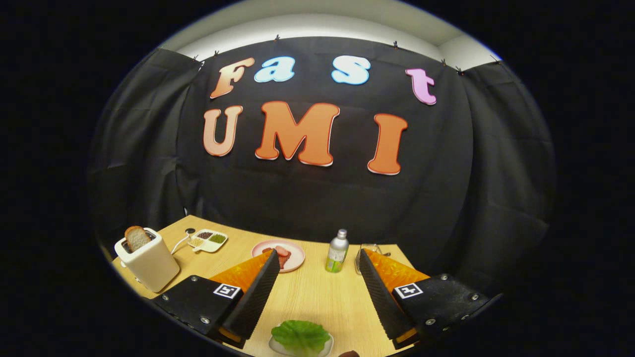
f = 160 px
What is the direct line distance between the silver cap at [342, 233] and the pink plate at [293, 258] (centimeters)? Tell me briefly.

Straight-line distance, the silver cap at [342, 233] to the pink plate at [293, 258]: 24.0 cm.

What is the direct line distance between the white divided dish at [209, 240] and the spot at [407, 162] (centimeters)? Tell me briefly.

Straight-line distance, the white divided dish at [209, 240] to the spot at [407, 162]: 95.9 cm.

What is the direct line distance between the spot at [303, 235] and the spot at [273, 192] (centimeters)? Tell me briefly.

Straight-line distance, the spot at [303, 235] to the spot at [273, 192]: 29.1 cm.

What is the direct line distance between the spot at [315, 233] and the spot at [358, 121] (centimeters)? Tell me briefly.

Straight-line distance, the spot at [315, 233] to the spot at [358, 121]: 63.6 cm.

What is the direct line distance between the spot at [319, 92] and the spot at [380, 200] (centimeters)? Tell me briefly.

Straight-line distance, the spot at [319, 92] to the spot at [380, 200]: 63.8 cm.

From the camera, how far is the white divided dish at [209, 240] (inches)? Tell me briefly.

In this image, the depth of the white divided dish at [209, 240] is roughly 20.3 in.

